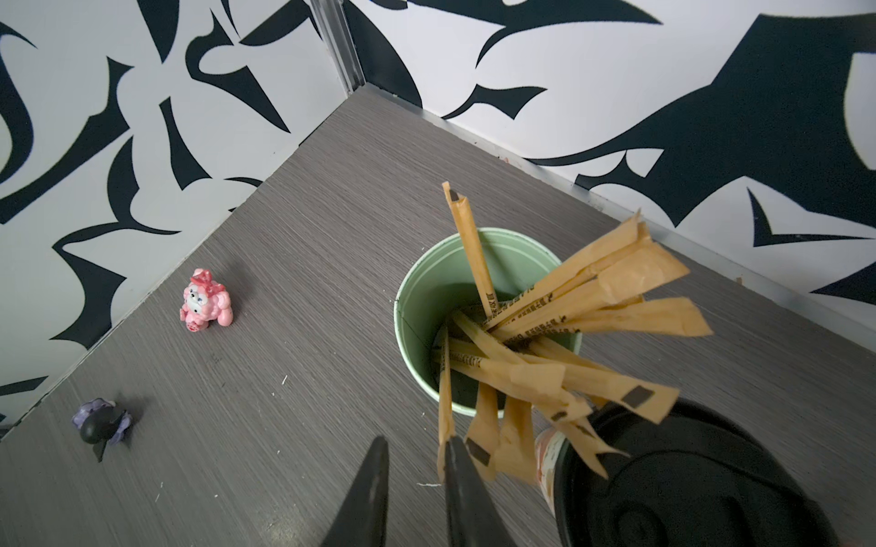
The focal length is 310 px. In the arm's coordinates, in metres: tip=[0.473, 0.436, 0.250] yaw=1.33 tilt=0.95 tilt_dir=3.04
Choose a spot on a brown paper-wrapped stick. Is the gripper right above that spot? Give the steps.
Brown paper-wrapped stick: at (622, 236)
Where the gripper would land: (465, 448)
Offset right in the image ≈ 0.080 m
Offset up in the image ≈ 0.073 m
Image right, in the arm's axes = (cos(yaw), sin(yaw)) = (cos(1.33), sin(1.33)) = (0.238, 0.971)
Image up, in the arm's axes = (-sin(yaw), cos(yaw)) = (-0.971, 0.238)
Move = offset right * image right + offset up * image up = 0.080 * (0.238, 0.971) + 0.073 * (-0.971, 0.238) = (-0.052, 0.095) m
Target = tip + move = (0.473, 0.436) + (-0.052, 0.095) = (0.421, 0.531) m
Distance to move = sqrt((-0.052)^2 + 0.095^2) = 0.108 m
Lined up (within 0.02 m)? 0.108 >= 0.02, so no
